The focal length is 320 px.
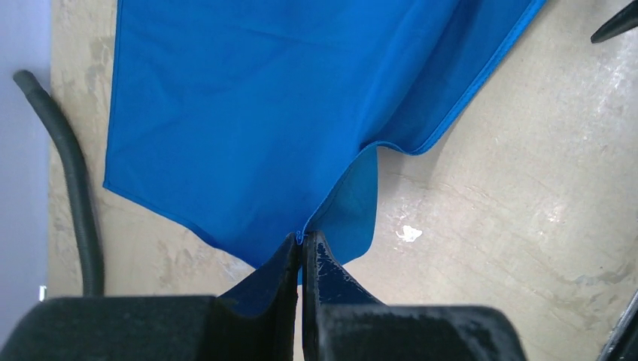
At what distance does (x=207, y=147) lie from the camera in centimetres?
37.4

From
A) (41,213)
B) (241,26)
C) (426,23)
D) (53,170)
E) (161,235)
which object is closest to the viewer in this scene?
(426,23)

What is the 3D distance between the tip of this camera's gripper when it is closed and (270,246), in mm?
230

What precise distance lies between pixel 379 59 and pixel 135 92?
0.988 feet

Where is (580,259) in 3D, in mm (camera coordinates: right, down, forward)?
(213, 63, 266)

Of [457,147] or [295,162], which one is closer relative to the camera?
[457,147]

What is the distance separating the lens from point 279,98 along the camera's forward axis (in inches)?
13.00

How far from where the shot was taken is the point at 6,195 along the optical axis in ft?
1.537

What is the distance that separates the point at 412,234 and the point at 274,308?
0.258m

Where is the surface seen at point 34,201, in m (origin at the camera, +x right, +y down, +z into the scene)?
(-0.454, 0.029, 0.502)

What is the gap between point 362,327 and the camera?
0.107ft

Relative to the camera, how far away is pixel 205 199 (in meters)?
0.388

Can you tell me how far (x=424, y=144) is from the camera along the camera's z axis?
0.289 metres

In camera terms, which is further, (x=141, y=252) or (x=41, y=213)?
(x=41, y=213)

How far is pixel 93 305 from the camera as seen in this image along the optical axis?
0.034 metres

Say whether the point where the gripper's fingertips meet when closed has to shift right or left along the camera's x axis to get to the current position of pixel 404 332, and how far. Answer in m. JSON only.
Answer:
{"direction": "right", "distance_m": 0.016}

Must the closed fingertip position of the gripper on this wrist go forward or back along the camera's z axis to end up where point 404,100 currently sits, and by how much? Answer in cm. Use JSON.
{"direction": "forward", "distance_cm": 14.0}

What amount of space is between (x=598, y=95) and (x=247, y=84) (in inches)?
12.07

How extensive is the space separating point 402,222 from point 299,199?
0.108 m

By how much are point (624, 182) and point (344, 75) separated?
243 mm

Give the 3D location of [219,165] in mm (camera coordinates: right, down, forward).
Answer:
(-120, -21, 372)

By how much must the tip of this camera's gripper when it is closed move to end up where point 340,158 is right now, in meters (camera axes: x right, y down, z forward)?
(0.024, -0.050, 0.173)

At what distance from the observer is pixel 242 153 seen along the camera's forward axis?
358 millimetres

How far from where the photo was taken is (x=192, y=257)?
1.347 feet

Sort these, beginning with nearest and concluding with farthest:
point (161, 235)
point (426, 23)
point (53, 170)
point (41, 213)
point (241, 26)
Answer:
1. point (426, 23)
2. point (241, 26)
3. point (161, 235)
4. point (53, 170)
5. point (41, 213)

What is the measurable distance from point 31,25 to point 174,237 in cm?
34.5

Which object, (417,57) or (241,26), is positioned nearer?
(417,57)
